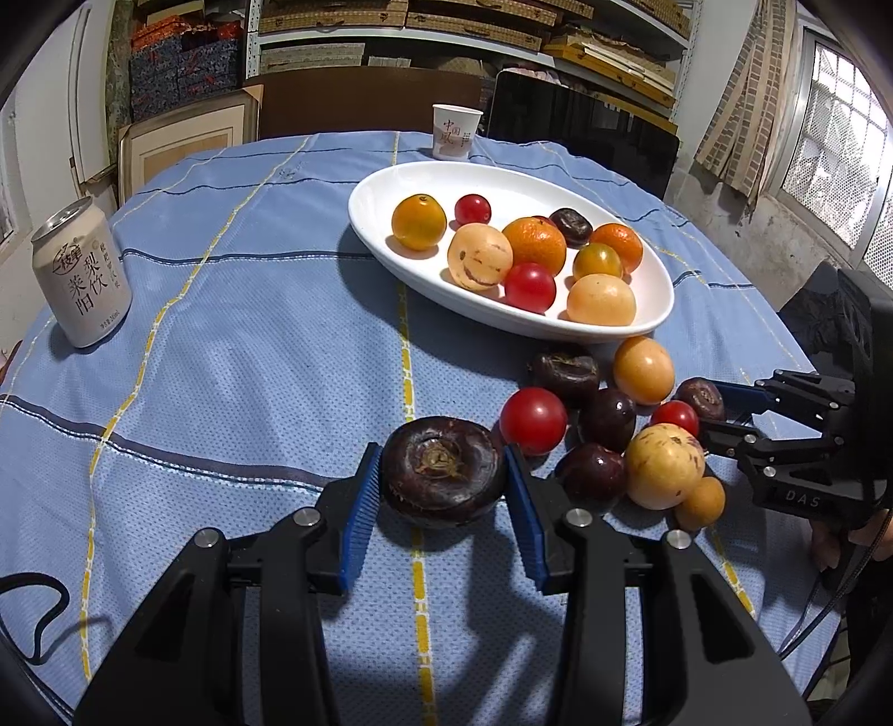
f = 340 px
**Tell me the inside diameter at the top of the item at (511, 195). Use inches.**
10

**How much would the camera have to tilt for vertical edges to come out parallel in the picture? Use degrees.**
48

